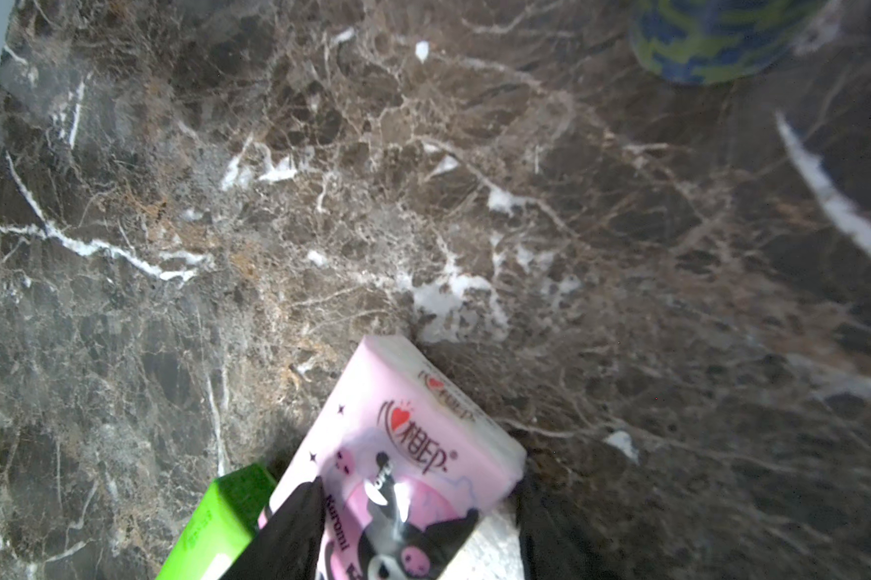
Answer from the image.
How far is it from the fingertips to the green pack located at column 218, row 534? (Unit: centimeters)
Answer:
7.0
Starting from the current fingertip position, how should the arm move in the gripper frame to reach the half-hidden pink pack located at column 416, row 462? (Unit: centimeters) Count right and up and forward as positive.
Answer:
[-0.1, 1.8, -0.4]
